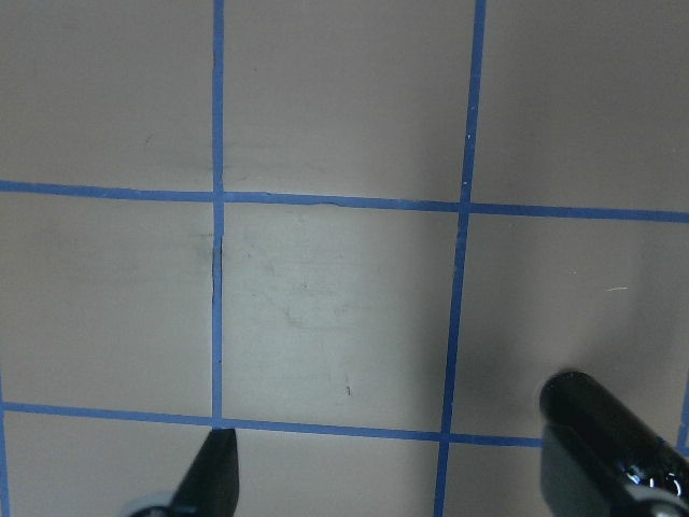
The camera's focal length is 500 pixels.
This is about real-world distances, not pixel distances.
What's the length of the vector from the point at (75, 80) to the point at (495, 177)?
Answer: 414 mm
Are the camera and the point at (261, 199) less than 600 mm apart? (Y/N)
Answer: Y
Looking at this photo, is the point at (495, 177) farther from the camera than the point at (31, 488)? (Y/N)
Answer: N
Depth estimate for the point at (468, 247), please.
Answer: 485 mm
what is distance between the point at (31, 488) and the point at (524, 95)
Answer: 662 mm
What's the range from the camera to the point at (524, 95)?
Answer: 461 mm
